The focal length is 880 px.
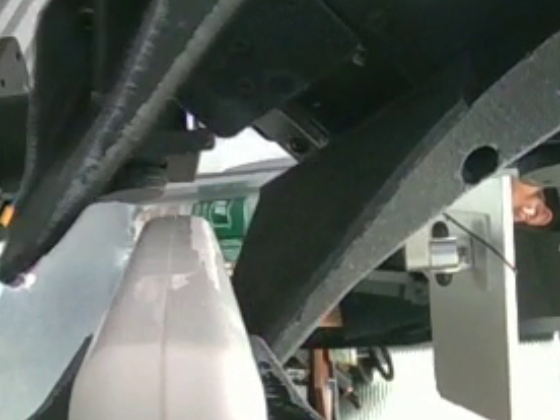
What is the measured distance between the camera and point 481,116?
18.4cm

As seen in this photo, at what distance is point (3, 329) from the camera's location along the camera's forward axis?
561 millimetres

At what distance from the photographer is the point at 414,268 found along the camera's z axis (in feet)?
3.730

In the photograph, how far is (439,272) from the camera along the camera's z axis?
1.185 m

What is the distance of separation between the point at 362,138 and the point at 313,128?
0.019 meters

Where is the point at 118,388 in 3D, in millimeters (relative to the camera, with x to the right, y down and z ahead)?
(-13, 15, 70)

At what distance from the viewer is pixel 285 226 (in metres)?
0.195

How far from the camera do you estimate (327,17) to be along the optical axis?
183 millimetres

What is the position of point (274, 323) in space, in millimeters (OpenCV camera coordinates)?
(-2, 23, 177)

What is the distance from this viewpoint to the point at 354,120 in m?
0.203

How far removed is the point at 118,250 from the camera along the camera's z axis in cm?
83.6

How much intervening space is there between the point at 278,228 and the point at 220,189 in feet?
2.274

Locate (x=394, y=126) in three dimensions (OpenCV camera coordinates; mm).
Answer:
(23, -17, 188)

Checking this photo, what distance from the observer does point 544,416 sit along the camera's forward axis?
485.0 cm
